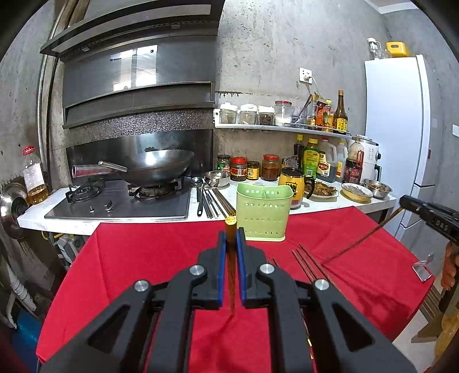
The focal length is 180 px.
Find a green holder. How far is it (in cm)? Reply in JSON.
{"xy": [264, 213], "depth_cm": 42.7}
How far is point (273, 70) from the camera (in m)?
0.764
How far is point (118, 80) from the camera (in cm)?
61.2
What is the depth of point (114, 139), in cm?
77.8
